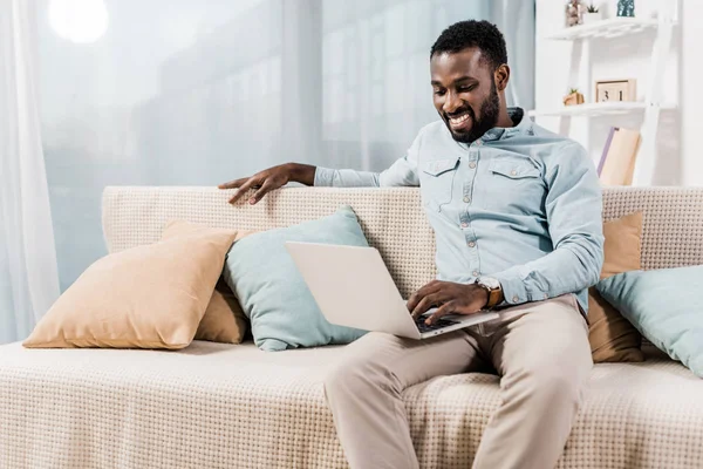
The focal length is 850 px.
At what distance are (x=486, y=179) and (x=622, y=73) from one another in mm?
2150

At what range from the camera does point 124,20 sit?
9.75 feet

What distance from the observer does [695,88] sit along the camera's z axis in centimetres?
338

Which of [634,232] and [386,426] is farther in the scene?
[634,232]

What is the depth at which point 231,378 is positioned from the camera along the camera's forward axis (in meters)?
1.73

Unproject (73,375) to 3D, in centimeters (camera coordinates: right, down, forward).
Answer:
(-60, 30, 183)

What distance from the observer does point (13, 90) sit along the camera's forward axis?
8.86ft

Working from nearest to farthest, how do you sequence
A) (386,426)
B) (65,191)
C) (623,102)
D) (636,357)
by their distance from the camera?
(386,426), (636,357), (65,191), (623,102)

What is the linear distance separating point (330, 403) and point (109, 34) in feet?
6.26

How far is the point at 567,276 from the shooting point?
170 cm

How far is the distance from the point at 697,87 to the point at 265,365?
7.76ft

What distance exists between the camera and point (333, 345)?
207cm

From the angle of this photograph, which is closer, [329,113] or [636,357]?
[636,357]

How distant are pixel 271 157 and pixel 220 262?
127 cm

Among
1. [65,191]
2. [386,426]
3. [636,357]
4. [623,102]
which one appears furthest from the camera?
[623,102]

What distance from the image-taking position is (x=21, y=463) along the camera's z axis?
1.87 m

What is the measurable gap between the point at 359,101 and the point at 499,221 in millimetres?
1836

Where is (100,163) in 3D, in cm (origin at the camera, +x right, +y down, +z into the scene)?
(-87, -25, 293)

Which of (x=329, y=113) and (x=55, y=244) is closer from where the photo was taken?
(x=55, y=244)

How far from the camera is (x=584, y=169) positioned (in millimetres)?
1823

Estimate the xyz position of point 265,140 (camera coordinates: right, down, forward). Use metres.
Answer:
(-0.34, -0.37, 3.33)

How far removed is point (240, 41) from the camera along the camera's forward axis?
326 centimetres

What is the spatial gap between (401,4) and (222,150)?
1.14 metres
